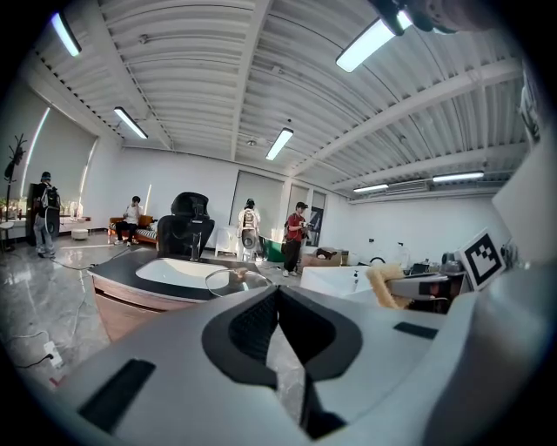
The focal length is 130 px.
Operator: Length of the straight line joining the surface at 306,172 and the lid at 236,279?
1: 2.34 m
2: 4.05 m
Robot: 2
Operator: depth from camera for the lid at 236,279
1: 0.60 m
2: 2.41 m
3: 4.84 m
4: 1.20 m
Robot: 1
Operator: which is deeper the surface at 247,185 or the surface at 200,206
1: the surface at 247,185
2: the surface at 200,206
Robot: 1
Operator: Please tell me the depth of the surface at 201,135 as seen from the camera.
1: 2.54 m
2: 1.25 m
Robot: 1
